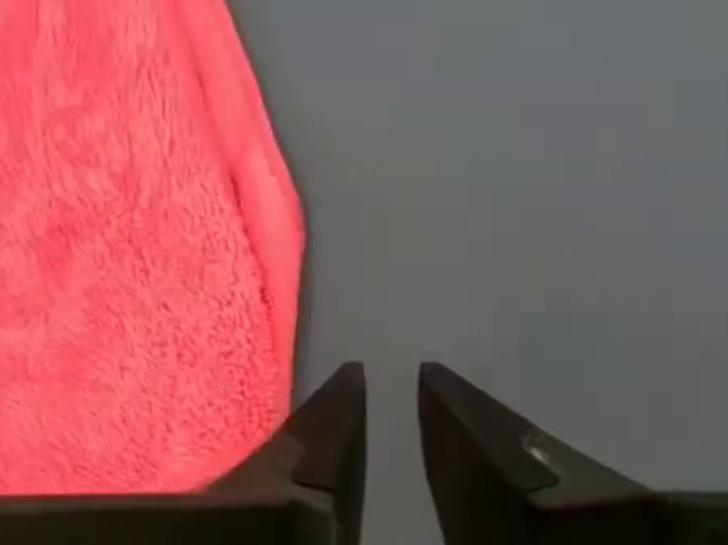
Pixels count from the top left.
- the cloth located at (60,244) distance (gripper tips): 12.5 cm.
